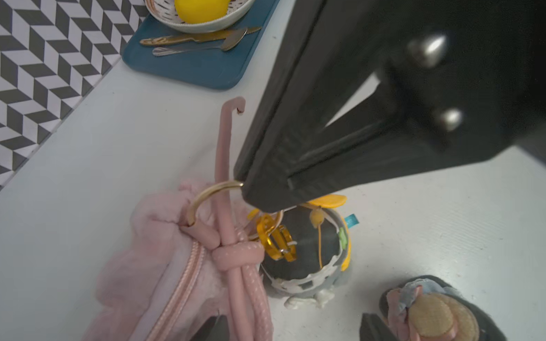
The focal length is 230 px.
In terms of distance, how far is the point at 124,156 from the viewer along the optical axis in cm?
33.5

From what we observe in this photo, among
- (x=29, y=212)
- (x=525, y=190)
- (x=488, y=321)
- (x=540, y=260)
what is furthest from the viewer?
(x=29, y=212)

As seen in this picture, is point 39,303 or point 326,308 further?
point 39,303

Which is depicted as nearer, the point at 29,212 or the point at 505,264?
the point at 505,264

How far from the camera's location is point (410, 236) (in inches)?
9.80

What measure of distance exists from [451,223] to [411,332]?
146 millimetres

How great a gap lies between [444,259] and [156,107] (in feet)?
1.366

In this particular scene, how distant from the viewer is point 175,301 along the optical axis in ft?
0.345

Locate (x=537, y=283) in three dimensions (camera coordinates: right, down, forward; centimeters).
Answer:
(25.2, 10.2, 22.2)

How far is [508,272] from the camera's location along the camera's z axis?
22.8 centimetres

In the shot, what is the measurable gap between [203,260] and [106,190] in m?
0.281

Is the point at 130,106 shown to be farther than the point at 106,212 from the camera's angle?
Yes

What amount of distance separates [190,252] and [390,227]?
0.221m

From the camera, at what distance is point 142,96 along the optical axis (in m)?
0.377

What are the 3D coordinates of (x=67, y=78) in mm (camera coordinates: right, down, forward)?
(-337, -140, 381)

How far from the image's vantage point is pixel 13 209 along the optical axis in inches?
12.59

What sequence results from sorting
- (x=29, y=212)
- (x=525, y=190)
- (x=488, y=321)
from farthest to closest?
(x=29, y=212), (x=525, y=190), (x=488, y=321)

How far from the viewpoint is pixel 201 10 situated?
360 millimetres

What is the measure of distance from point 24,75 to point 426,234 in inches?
22.20

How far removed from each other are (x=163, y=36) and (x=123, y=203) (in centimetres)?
28.8

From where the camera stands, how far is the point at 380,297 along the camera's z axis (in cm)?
23.0

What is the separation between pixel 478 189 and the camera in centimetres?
26.4

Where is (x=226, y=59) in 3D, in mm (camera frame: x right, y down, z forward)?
(-74, -165, 378)
